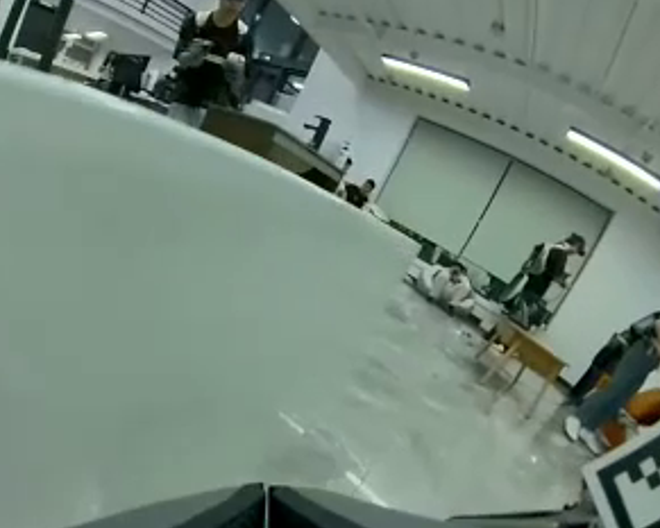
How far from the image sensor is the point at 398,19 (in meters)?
3.835

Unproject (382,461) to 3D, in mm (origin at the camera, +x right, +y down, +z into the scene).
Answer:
(173, 577, 925)

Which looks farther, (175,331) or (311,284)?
(311,284)

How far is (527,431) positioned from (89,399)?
8.003ft

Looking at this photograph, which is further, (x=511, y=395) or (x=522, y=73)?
(x=522, y=73)

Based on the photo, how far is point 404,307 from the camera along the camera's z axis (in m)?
3.415

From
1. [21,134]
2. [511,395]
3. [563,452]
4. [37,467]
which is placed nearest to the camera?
[21,134]

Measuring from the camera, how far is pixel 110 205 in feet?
0.460

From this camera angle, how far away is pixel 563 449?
1.983m

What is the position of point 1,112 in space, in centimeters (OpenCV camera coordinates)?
(-11.0, -6.0, 8.5)

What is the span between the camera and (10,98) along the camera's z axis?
0.281 feet

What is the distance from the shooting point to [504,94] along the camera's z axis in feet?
13.792

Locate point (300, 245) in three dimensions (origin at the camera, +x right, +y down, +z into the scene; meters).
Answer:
(-0.026, -0.017, 0.311)

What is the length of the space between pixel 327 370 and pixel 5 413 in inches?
23.00

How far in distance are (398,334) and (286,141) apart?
147.5cm

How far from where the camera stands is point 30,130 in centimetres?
9.7

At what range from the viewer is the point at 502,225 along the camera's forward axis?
5.259 metres

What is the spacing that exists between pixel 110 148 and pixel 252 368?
0.942 feet

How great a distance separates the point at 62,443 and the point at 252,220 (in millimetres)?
208

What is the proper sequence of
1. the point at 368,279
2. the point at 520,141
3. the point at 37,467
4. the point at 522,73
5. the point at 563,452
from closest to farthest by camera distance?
1. the point at 37,467
2. the point at 368,279
3. the point at 563,452
4. the point at 522,73
5. the point at 520,141

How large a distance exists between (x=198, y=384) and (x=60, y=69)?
10.558ft

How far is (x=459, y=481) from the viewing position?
1030mm
